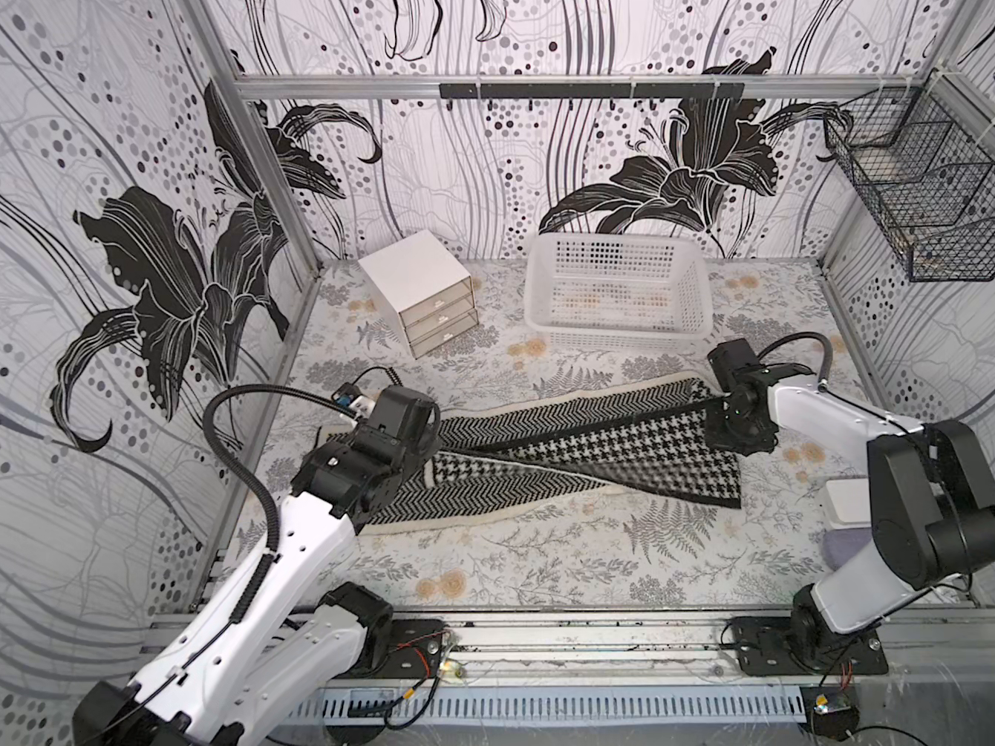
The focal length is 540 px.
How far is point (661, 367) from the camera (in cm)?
105.3
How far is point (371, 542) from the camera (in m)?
0.85
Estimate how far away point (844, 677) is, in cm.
72.1
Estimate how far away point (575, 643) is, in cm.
76.1
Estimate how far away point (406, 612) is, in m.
0.79
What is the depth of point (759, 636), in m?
0.75
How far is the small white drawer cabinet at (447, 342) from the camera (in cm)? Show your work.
True size ≈ 14.9 cm
Endpoints: (415, 359), (479, 324)
Size in pixels = √((479 - 415)² + (359 - 324)²) = 73 px
Depth = focal length · true size / size in pixels = 540 · 14.9 / 73 = 110.2 cm
